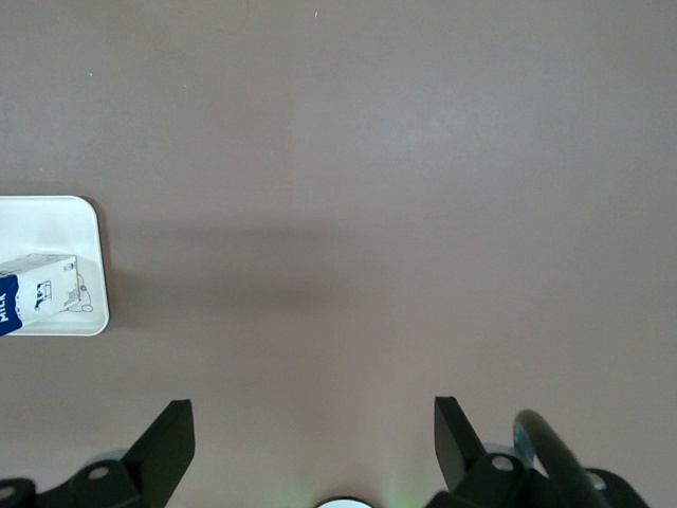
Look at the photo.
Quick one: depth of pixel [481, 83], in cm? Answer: 55.4 cm
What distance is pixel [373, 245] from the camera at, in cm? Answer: 60.5 cm
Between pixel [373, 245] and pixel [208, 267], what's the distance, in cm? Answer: 25.3 cm
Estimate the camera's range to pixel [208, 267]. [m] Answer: 0.623 m
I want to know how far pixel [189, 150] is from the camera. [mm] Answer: 589 mm
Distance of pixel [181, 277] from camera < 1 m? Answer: Yes
